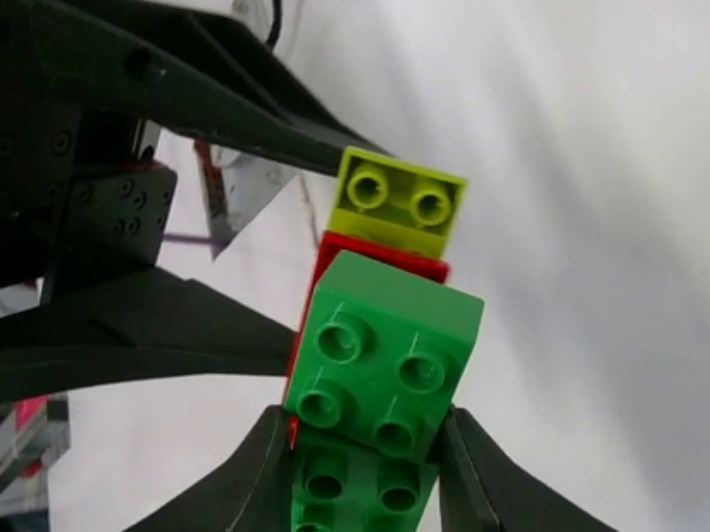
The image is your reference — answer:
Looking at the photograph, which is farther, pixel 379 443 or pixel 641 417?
pixel 641 417

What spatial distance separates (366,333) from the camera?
0.417ft

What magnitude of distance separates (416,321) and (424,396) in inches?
0.65

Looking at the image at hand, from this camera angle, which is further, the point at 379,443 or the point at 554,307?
the point at 554,307

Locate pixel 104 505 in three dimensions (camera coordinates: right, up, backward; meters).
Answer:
(-0.271, -0.259, -0.720)

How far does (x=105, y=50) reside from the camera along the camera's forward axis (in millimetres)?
164

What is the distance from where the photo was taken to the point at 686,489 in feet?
0.860

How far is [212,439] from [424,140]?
0.999 feet

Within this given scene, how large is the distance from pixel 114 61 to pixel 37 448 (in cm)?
86.4

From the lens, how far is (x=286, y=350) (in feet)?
0.744

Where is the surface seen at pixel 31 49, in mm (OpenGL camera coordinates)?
(-70, 47, -154)

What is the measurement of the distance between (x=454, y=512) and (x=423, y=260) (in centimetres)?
7.0

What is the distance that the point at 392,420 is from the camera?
130 millimetres

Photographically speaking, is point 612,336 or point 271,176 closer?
point 612,336

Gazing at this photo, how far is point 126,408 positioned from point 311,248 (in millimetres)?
346

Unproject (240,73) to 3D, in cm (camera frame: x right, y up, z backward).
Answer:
(-3.3, 5.5, -20.1)

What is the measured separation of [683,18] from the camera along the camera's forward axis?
298 millimetres

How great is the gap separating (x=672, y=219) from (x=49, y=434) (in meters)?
0.803

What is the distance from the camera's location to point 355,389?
0.132 m

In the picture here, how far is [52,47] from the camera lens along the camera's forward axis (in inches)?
6.17

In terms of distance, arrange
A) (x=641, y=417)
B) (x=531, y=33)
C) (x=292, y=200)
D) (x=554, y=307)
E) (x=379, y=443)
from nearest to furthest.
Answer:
(x=379, y=443) → (x=641, y=417) → (x=554, y=307) → (x=531, y=33) → (x=292, y=200)

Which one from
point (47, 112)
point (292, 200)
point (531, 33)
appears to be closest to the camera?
point (47, 112)

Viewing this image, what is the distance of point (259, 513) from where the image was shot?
8.9 cm
